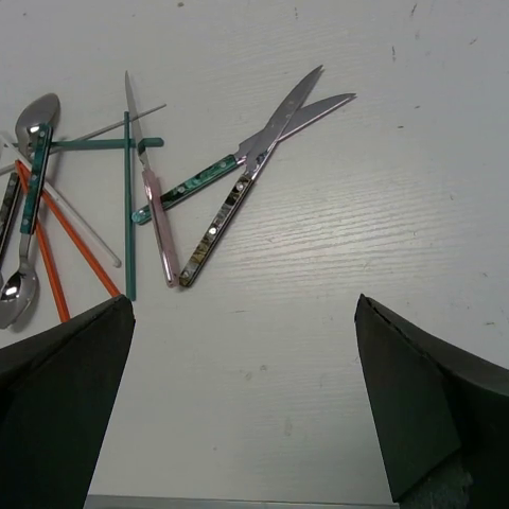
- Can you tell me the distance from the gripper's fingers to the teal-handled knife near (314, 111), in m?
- 0.275 m
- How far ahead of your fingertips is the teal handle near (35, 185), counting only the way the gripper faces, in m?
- 0.243 m
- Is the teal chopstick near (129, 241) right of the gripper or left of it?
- left
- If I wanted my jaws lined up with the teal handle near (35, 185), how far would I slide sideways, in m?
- left: 0.226 m
